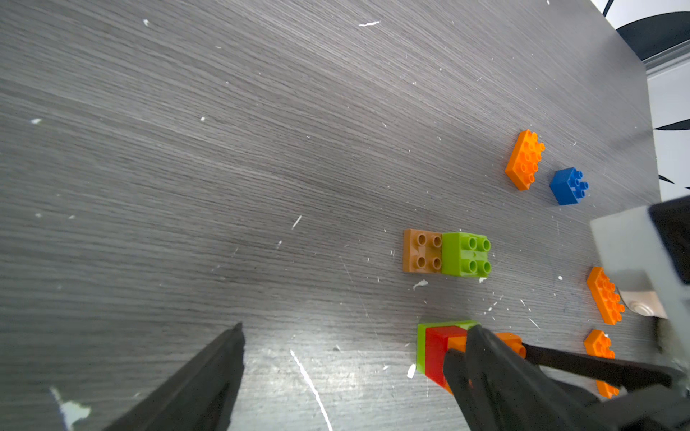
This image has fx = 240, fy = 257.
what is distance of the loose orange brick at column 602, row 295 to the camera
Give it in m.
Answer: 0.31 metres
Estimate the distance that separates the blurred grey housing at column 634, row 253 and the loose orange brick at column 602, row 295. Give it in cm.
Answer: 32 centimetres
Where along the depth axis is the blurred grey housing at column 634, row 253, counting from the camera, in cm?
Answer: 10 centimetres
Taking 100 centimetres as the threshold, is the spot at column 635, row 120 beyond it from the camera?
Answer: no
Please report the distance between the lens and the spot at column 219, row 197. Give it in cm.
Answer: 14 centimetres
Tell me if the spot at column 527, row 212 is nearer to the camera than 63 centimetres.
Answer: yes
